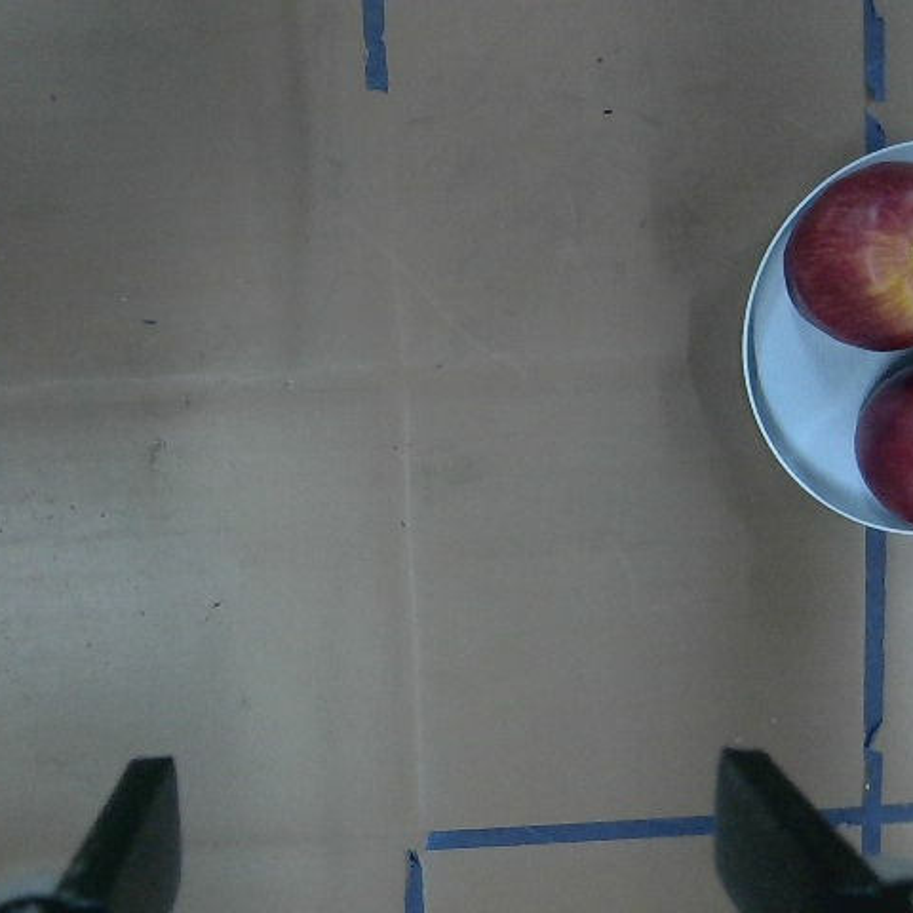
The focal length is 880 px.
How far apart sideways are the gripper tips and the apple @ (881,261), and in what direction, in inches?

right by 7.5 inches

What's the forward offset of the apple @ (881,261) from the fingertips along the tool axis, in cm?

20.2 centimeters

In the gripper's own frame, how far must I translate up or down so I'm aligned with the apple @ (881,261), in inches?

up by 4.7 inches

